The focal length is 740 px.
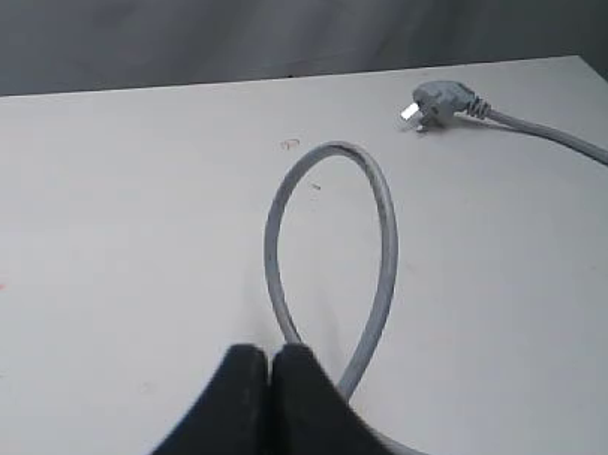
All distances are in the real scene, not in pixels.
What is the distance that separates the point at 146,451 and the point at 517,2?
2.757 ft

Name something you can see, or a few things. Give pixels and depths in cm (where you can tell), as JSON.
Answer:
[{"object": "looping cord", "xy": [364, 277]}, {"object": "plug", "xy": [441, 105], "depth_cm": 57.8}]

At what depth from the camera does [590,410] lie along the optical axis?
0.353 metres

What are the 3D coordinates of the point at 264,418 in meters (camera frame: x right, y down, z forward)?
(-0.005, 0.025, 0.096)

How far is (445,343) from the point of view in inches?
15.34

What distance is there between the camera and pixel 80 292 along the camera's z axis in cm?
42.6

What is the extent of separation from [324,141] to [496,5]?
51.6 cm

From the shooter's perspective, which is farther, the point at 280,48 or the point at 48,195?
the point at 280,48

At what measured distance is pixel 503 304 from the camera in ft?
1.363

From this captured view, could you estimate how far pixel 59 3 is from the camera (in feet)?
2.974

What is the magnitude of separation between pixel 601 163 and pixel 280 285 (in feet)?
0.868

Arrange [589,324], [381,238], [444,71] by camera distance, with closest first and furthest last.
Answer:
[589,324] → [381,238] → [444,71]

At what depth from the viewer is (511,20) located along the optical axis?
0.998 m

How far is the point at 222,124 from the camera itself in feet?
1.997

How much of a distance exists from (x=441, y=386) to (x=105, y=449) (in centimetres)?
16.2

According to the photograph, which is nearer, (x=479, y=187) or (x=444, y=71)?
(x=479, y=187)

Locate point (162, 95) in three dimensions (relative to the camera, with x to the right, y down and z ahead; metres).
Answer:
(-0.128, -0.120, 0.663)

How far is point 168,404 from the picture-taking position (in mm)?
354
